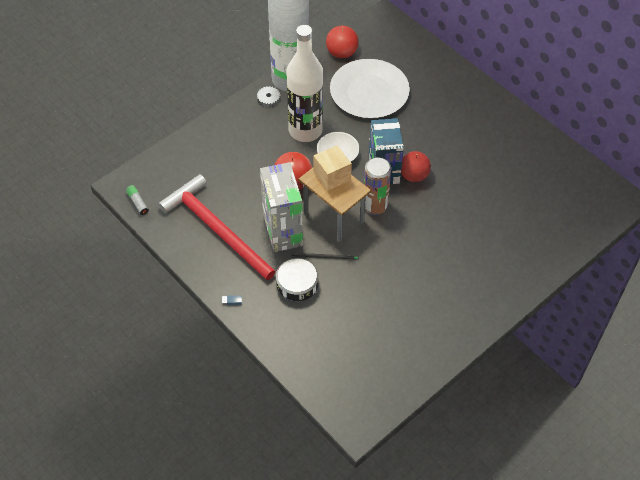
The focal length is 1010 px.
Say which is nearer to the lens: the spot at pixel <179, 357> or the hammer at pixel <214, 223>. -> The hammer at pixel <214, 223>
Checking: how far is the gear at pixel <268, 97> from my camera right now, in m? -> Around 2.30 meters
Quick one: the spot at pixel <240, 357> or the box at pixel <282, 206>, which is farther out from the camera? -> The spot at pixel <240, 357>
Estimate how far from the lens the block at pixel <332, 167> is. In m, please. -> Around 1.99 meters
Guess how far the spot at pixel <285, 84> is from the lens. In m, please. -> Around 2.31 meters
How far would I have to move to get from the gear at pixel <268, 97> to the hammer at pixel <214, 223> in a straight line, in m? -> Around 0.37 meters
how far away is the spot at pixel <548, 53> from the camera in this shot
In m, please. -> Around 2.15 meters
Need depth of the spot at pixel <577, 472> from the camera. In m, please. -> Around 2.73 meters
